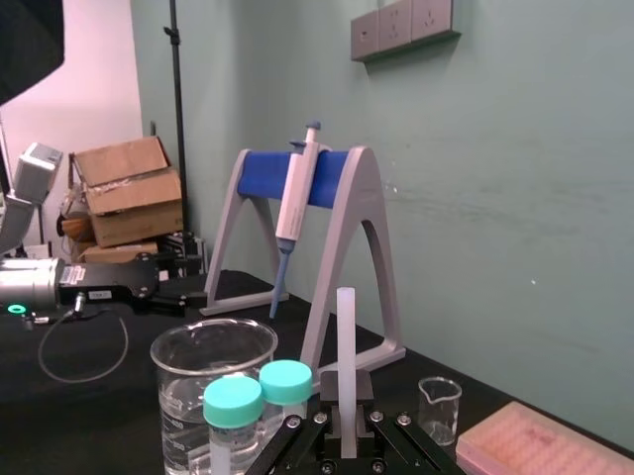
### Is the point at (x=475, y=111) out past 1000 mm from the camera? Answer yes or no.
No

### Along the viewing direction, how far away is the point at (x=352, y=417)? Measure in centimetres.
14.9 cm

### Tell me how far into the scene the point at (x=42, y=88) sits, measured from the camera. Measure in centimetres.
212.3 cm

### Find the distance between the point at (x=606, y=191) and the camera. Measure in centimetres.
56.1 cm

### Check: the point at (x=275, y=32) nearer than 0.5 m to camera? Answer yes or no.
No

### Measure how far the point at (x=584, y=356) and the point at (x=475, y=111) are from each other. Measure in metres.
0.451 m

